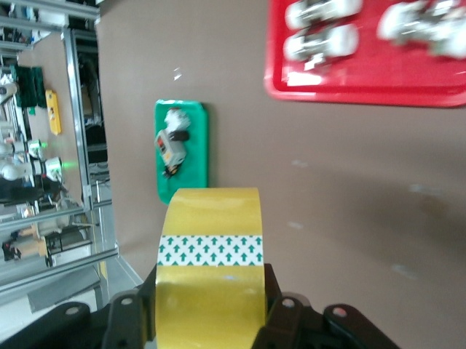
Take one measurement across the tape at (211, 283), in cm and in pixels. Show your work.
Physical span ≈ 4.8 cm
Edges: (157, 268), (263, 268)
Apparent span = 263 - 157 = 106 px
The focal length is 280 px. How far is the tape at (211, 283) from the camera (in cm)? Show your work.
Depth = focal length * physical span / apparent span = 280 * 4.8 / 106 = 12.7 cm
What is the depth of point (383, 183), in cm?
42.5
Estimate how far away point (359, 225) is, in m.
0.46
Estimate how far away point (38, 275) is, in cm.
129.9
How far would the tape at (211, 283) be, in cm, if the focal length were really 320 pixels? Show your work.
Depth = focal length * physical span / apparent span = 320 * 4.8 / 106 = 14.5 cm
